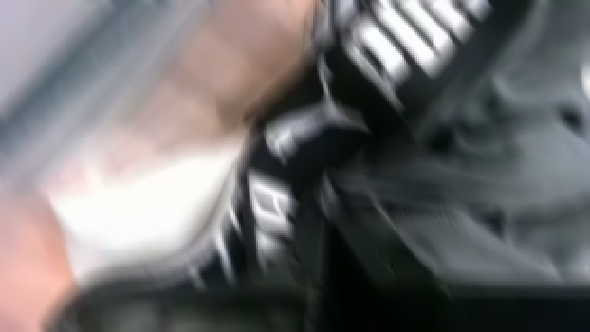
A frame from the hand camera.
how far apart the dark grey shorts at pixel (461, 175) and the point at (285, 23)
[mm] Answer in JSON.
{"value_mm": 137}
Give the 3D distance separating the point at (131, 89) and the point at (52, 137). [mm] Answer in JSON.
{"value_mm": 60}
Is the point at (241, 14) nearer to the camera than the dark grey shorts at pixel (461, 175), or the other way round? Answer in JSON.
{"value": "dark grey shorts at pixel (461, 175)"}
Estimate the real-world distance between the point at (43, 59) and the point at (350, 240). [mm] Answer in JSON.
{"value_mm": 217}
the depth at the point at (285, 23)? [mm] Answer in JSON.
{"value_mm": 189}
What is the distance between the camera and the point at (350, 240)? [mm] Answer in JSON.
{"value_mm": 77}
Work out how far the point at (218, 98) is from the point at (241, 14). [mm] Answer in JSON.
{"value_mm": 54}
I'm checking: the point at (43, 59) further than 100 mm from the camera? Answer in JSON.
{"value": true}
